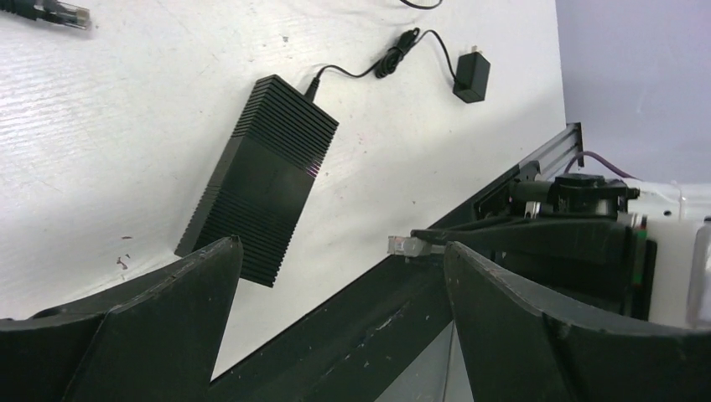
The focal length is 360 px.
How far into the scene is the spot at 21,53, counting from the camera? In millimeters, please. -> 187
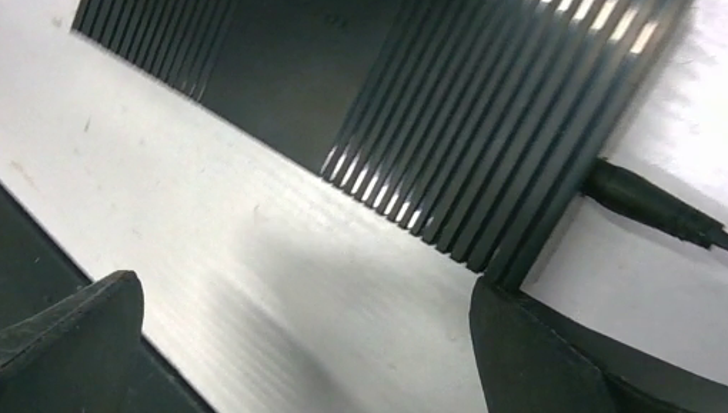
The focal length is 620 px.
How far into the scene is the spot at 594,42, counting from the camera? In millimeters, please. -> 119
